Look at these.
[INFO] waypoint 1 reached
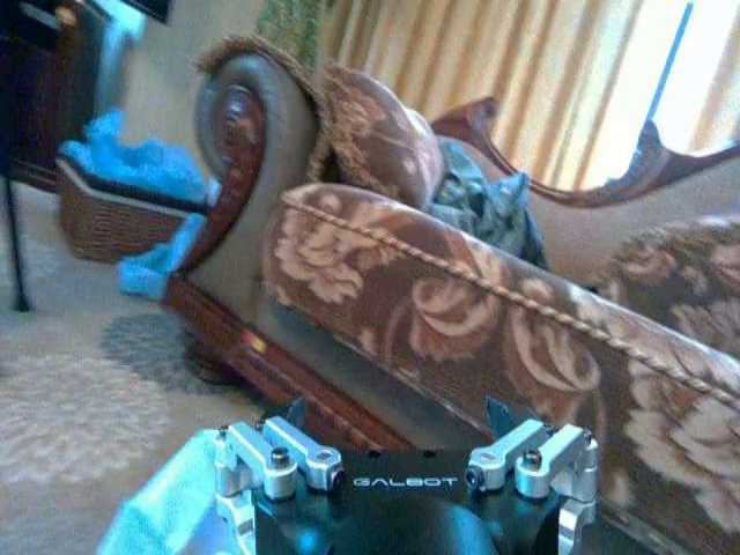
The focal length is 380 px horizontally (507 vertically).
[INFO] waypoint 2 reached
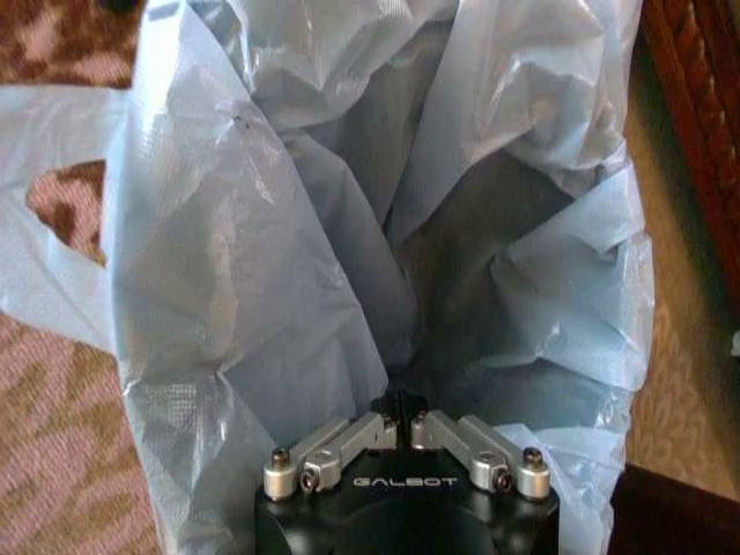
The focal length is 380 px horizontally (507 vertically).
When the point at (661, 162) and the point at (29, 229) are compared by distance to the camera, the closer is the point at (29, 229).
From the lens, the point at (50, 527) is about 0.3 m away.
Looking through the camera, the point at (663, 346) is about 0.6 m away.
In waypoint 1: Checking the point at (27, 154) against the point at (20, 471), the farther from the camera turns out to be the point at (27, 154).
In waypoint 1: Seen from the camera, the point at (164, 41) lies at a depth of 2.1 m.
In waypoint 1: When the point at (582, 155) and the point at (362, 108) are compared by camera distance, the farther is the point at (582, 155).
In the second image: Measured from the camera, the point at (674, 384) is 0.7 m away.
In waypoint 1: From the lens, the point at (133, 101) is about 2.0 m away.
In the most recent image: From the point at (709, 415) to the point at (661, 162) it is 0.4 m.
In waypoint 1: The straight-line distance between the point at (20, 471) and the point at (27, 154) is 1.5 m.
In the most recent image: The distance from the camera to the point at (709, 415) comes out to 0.7 m.
